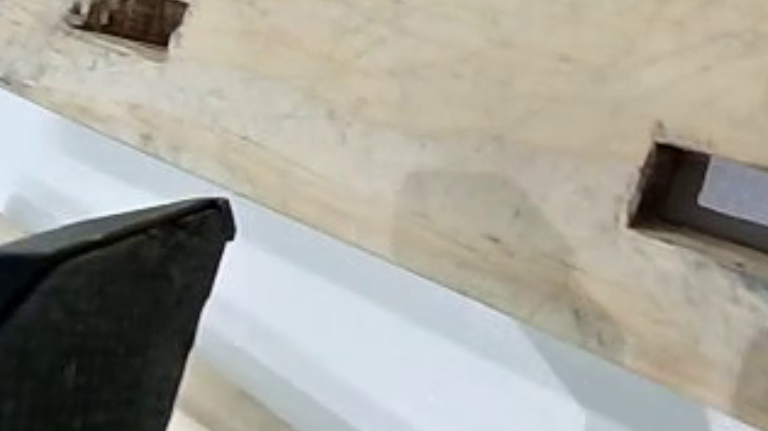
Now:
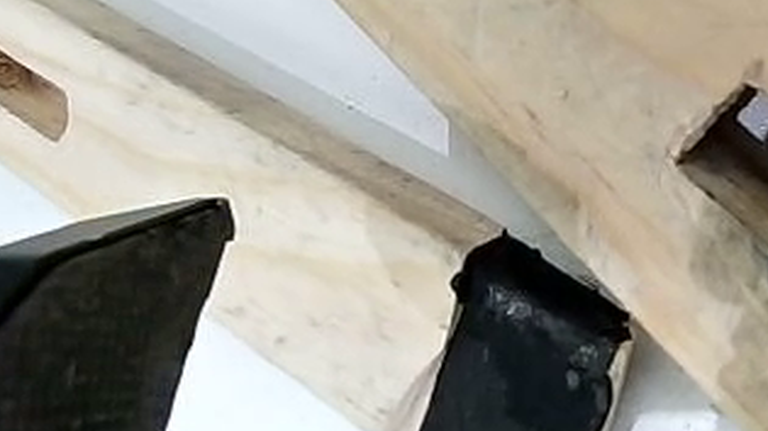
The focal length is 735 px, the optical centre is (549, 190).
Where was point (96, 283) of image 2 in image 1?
on the gripper
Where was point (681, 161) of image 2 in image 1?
moved
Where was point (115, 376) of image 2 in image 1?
on the gripper
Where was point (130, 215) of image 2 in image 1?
on the gripper
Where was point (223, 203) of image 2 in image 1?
on the gripper
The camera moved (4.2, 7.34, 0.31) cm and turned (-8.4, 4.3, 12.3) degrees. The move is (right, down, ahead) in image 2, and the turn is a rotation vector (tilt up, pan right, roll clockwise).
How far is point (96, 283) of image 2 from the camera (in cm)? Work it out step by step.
In image 1: it moves with the camera, so can't triangulate
Depth by eye ~ 7.3 cm
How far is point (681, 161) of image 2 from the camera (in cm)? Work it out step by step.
In image 1: it moved, so can't triangulate
Depth by eye ~ 9.6 cm
